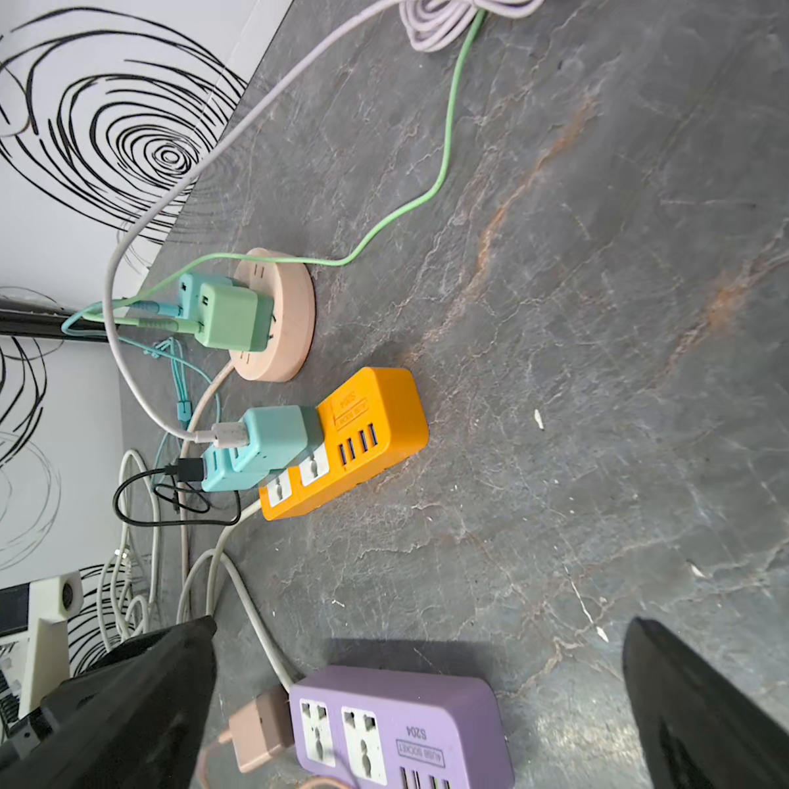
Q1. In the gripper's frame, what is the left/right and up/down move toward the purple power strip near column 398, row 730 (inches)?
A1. 0.3 inches to the left, then 6.4 inches down.

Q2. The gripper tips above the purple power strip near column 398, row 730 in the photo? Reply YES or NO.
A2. YES.

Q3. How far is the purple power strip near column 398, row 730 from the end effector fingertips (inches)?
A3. 7.0 inches.

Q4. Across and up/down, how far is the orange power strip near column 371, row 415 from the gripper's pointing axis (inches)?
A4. 0.9 inches to the left, then 1.4 inches down.

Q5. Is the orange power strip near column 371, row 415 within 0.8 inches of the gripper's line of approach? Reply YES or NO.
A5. NO.

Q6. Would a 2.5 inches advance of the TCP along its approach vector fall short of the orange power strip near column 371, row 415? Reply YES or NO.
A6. YES.

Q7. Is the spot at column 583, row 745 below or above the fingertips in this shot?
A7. Below.

